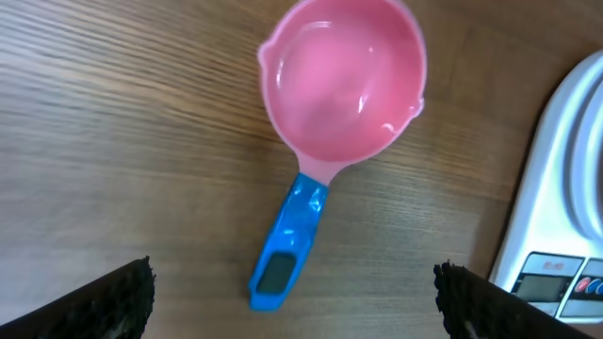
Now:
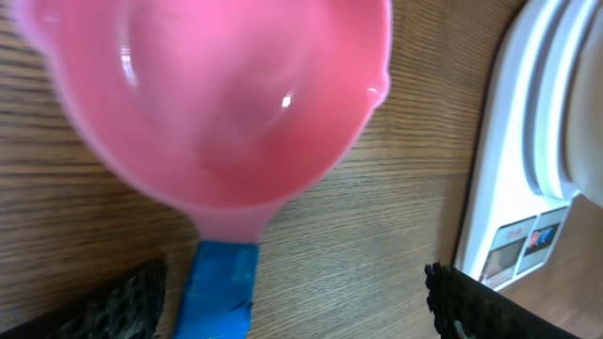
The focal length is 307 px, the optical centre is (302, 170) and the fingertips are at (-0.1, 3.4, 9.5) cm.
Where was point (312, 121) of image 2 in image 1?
[371, 123]
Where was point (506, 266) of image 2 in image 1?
[546, 300]
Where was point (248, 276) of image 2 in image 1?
[318, 205]
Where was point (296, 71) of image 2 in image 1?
[366, 93]
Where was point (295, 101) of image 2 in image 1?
[363, 110]
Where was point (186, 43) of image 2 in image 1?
[308, 72]
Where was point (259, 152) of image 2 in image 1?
[336, 134]
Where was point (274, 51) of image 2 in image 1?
[358, 82]
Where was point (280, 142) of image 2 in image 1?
[349, 131]
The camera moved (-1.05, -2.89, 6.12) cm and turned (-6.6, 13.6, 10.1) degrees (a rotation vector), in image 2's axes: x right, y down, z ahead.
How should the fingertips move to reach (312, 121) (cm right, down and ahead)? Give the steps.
Match in image 1: (371, 123)
Lens distortion: small
Without the rotation = (371, 123) rotated by (6.6, -13.6, -10.1) degrees = (286, 82)
Disparity in y = 82 - 121 = -39 px
Pixels from centre = 82 - 170 = -88 px
Depth = (focal length × move down - pixels from centre × move ahead) / disparity = (307 × (-2.89) - (-88) × 6.12) / (-39) = (-887.23 - (-538.56)) / (-39) = -348.67 / (-39) = 8.9 cm
Right of the camera = (x - centre x) × depth / focal length = (312 - 302) × 8.9 / 307 = 0.3 cm
Down from the camera = (y - centre y) × depth / focal length = (121 - 170) × 8.9 / 307 = -1.4 cm
Offset = (right, down, depth) - fingertips = (0.3, -1.4, 8.9) - (-0.1, 3.4, 9.5) = (0.4, -4.8, -0.6) cm
If I closed now, would that point be between the fingertips? no
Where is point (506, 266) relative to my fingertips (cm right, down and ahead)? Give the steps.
Match in image 1: (546, 300)
Lens distortion: small
Without the rotation = (546, 300) rotated by (6.6, -13.6, -10.1) degrees = (452, 214)
Disparity in x = 452 - 506 = -54 px
Pixels from centre = 452 - 302 = 150 px
Depth = (focal length × move right - pixels from centre × move ahead) / disparity = (307 × (-1.05) - 150 × 6.12) / (-54) = (-322.35 - 918) / (-54) = -1240.35 / (-54) = 23.0 cm
Right of the camera ≈ 15.5 cm
Down from the camera ≈ 7.3 cm
Offset = (right, down, depth) - fingertips = (15.5, 7.3, 23.0) - (-0.1, 3.4, 9.5) = (15.6, 3.9, 13.5) cm
If I closed now, would that point be between the fingertips? no
